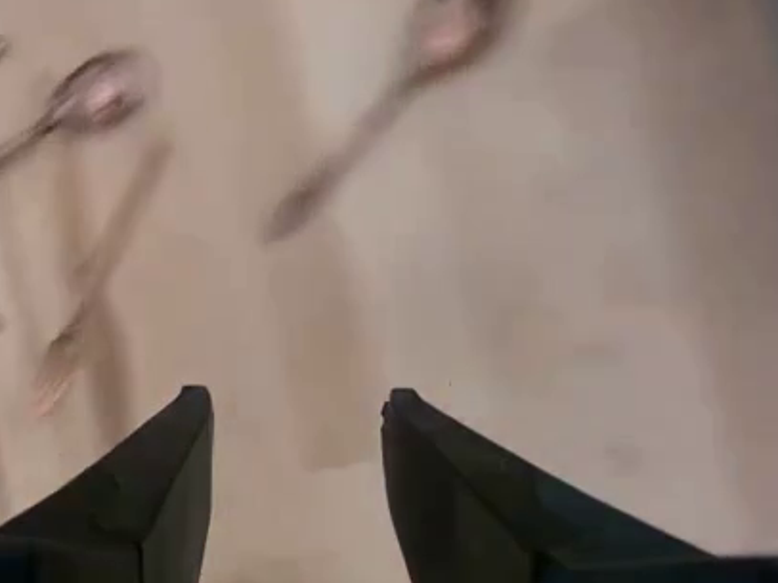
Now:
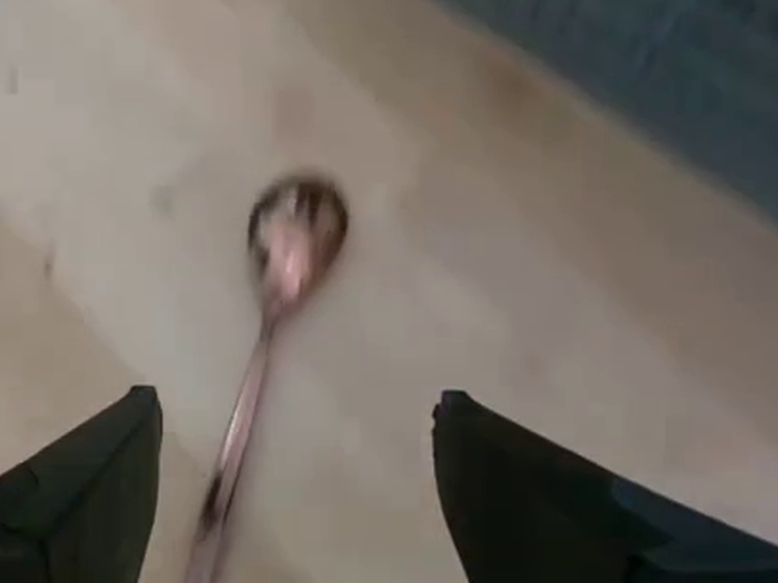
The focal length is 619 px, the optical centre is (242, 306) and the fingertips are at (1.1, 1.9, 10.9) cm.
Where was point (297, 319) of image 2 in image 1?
[433, 84]
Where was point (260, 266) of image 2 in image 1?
[426, 29]
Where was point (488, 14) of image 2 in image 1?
out of view
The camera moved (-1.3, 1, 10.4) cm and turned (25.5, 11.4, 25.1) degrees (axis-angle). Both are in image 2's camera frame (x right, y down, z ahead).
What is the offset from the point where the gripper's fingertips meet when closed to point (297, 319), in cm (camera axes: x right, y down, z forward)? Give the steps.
In image 1: (433, 84)
Lens distortion: small
Without the rotation = (433, 84) rotated by (-25.5, -11.4, -25.1) degrees = (254, 335)
Shift in x = 254 - 297 = -43 px
Pixels from centre = 254 - 242 = 12 px
Depth = (focal length * move right - pixels from centre * move ahead) / shift = (619 * (-1.3) - 12 * 10.4) / (-43) = (-804.7 - 124.8) / (-43) = -929.5 / (-43) = 21.6 cm
Right of the camera = (x - centre x) * depth / focal length = (297 - 242) * 21.6 / 619 = 1.9 cm
Down from the camera = (y - centre y) * depth / focal length = (319 - 306) * 21.6 / 619 = 0.5 cm
Offset = (right, down, depth) - fingertips = (1.9, 0.5, 21.6) - (1.1, 1.9, 10.9) = (0.8, -1.4, 10.7) cm
Is that point where the fingertips would close? no
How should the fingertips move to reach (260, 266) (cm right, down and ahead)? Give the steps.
In image 1: (426, 29)
Lens distortion: small, but the shift is too small to rely on once the turn is undone
Estimated depth ~ 23.2 cm
Right of the camera = (x - centre x) * depth / focal length = (260 - 242) * 23.2 / 619 = 0.7 cm
Down from the camera = (y - centre y) * depth / focal length = (266 - 306) * 23.2 / 619 = -1.5 cm
Offset = (right, down, depth) - fingertips = (0.7, -1.5, 23.2) - (1.1, 1.9, 10.9) = (-0.4, -3.4, 12.3) cm
Is that point where the fingertips would close? no
